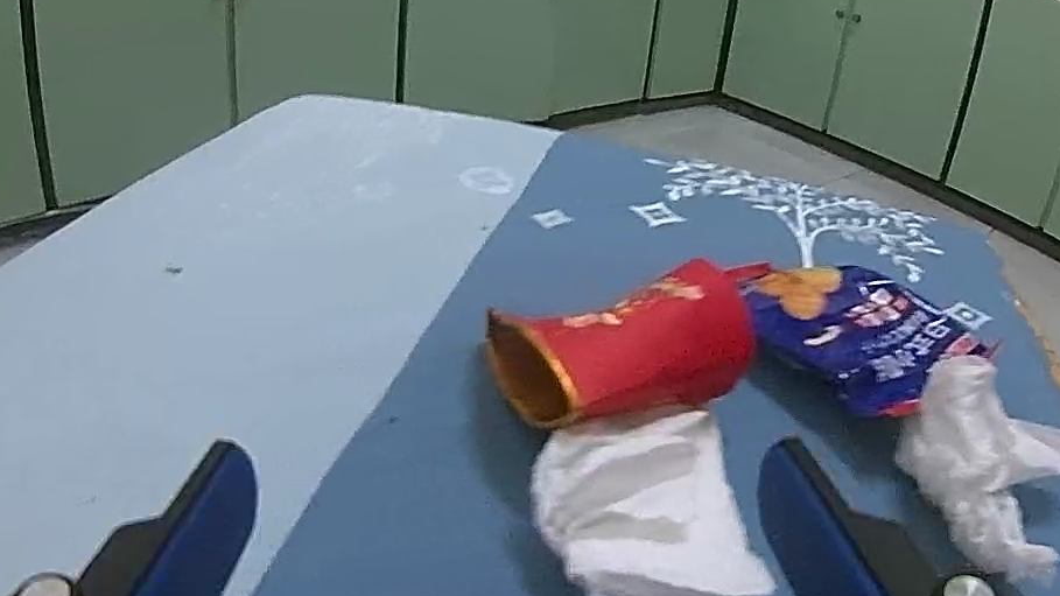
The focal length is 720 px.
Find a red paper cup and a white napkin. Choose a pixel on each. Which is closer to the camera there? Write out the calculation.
Red paper cup: at (675, 344), depth ~ 22.3 cm
White napkin: at (636, 507), depth ~ 18.1 cm
Comparison: 18.1 < 22.3
Closer: white napkin
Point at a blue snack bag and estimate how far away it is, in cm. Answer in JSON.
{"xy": [856, 328], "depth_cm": 27.7}
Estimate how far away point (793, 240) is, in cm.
40.0
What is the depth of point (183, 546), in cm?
8.1
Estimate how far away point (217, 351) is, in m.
0.268
